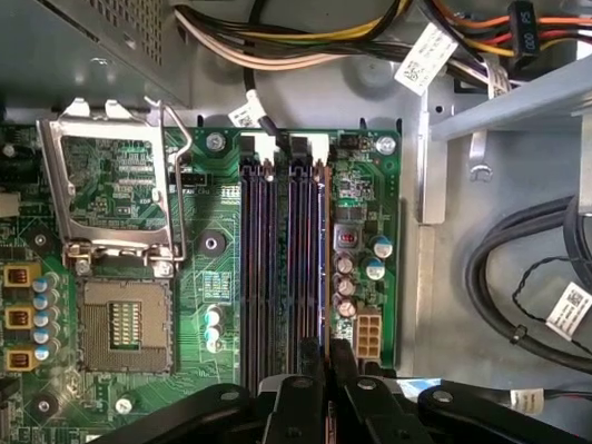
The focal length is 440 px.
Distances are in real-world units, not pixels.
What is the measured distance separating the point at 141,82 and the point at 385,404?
0.12 m

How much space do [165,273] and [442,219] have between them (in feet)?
0.41

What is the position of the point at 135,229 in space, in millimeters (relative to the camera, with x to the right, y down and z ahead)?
(-69, 3, 188)

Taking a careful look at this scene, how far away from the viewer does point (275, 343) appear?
7.42 inches

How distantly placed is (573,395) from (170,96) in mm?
219

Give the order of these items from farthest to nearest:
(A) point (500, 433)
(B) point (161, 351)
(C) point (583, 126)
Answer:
(B) point (161, 351) > (C) point (583, 126) > (A) point (500, 433)

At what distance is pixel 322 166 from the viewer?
175 millimetres

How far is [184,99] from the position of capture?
18.3cm

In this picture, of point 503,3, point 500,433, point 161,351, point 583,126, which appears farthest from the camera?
point 161,351

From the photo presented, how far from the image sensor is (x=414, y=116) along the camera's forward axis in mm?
196

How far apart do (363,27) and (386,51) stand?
0.048 feet

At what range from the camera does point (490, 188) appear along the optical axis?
0.669 ft

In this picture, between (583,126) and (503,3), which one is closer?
(583,126)

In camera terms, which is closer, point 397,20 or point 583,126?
point 583,126

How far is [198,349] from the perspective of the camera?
0.20 metres

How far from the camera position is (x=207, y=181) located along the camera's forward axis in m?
0.19

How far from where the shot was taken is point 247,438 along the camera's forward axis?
104mm

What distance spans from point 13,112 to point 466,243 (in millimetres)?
216

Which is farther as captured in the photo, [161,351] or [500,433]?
[161,351]

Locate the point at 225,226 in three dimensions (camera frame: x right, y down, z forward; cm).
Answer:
(-3.1, 0.2, 19.0)

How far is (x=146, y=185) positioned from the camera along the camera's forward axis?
18.9 cm

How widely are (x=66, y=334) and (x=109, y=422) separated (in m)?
0.04

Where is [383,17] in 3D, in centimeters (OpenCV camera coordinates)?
(3.5, -8.3, 17.7)
